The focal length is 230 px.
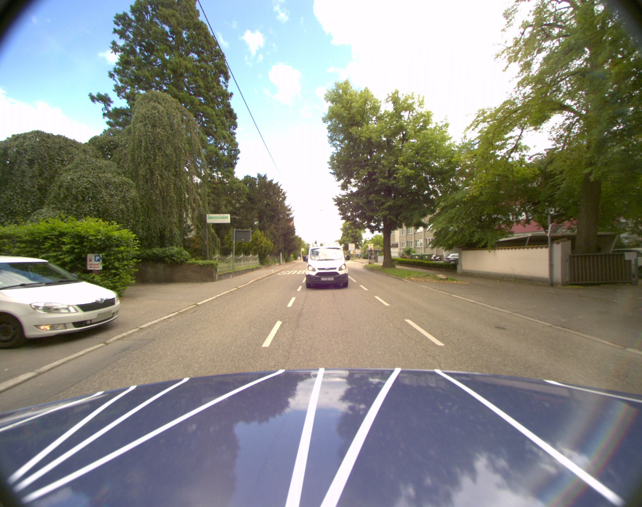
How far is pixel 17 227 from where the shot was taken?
6906 millimetres

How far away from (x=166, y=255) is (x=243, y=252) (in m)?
10.4

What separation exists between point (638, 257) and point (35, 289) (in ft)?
74.0

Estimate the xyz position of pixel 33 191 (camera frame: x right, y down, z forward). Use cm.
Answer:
(-1040, -231, 810)

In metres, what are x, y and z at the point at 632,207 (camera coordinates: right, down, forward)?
(14.48, -2.28, 10.52)

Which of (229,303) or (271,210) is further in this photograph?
(271,210)

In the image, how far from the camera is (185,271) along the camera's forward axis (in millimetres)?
12237

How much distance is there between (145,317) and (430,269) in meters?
20.5

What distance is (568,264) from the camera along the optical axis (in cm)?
921

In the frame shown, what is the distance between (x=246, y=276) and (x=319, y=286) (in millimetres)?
8699

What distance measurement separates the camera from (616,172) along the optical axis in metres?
5.68

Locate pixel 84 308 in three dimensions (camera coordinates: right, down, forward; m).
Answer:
(-4.53, 1.00, 4.30)

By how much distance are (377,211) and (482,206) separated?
29.1ft

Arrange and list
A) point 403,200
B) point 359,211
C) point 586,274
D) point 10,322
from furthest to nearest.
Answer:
point 359,211 → point 403,200 → point 586,274 → point 10,322

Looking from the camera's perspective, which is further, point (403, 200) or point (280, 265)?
point (280, 265)

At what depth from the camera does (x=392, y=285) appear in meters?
12.2

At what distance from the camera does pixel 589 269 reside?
360 inches

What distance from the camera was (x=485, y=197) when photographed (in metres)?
13.5

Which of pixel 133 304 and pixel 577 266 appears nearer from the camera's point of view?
pixel 133 304

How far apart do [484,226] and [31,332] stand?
19.6m

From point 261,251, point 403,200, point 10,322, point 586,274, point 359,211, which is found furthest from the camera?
point 261,251

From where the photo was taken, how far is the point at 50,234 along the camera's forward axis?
22.4 ft

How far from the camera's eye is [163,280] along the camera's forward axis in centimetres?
1204
